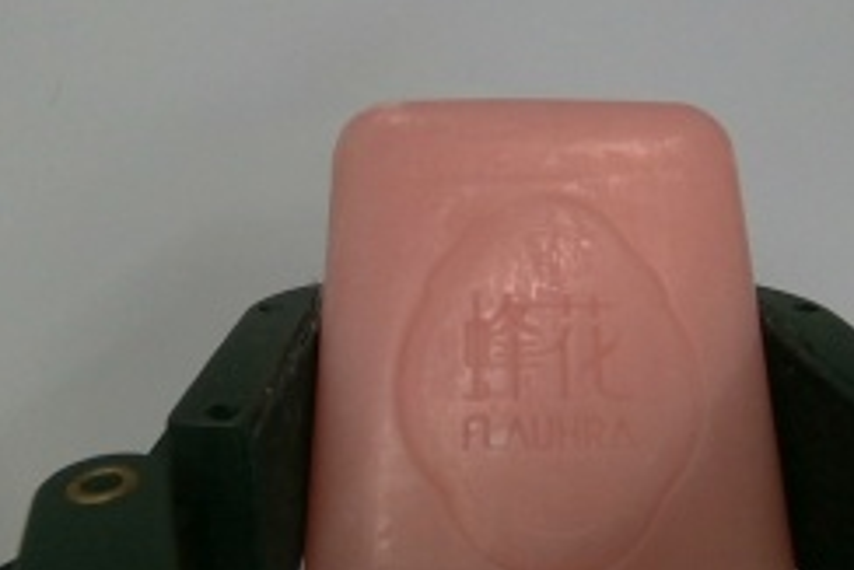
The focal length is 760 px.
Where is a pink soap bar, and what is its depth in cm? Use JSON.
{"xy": [547, 561], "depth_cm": 6.8}
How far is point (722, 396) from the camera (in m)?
0.075
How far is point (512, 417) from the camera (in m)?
0.072
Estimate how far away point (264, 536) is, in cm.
6.7
